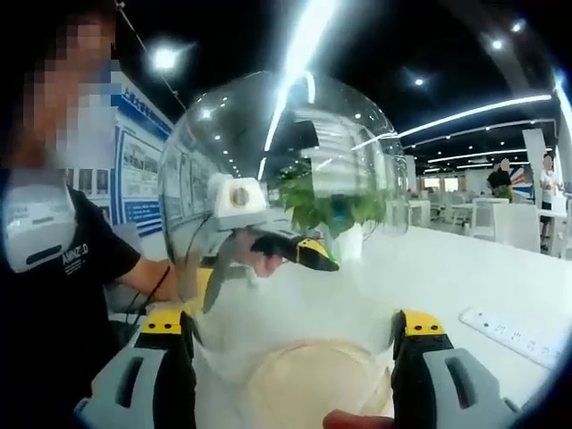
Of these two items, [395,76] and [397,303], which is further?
[395,76]

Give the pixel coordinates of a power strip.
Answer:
[514, 335]

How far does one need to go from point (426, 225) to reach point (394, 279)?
4.038 meters

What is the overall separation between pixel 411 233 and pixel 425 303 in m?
0.684

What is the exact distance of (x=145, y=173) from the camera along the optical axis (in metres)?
1.757

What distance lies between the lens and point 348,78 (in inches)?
85.43

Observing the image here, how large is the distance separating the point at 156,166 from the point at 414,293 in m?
2.941

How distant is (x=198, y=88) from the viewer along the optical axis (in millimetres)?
2139

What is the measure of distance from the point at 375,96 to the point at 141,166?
3.655 meters

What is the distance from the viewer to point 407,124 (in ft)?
10.375

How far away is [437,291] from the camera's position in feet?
0.979

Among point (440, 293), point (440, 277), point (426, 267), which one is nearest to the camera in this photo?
point (440, 293)

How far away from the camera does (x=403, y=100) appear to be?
2422mm

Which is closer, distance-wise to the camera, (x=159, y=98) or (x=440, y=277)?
(x=440, y=277)

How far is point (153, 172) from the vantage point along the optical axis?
1.966 metres

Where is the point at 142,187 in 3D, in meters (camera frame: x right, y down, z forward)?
(-1.828, -0.388, 1.705)

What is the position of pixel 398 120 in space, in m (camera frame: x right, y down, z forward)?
(2.164, -2.069, 3.100)

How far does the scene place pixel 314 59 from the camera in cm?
184.1
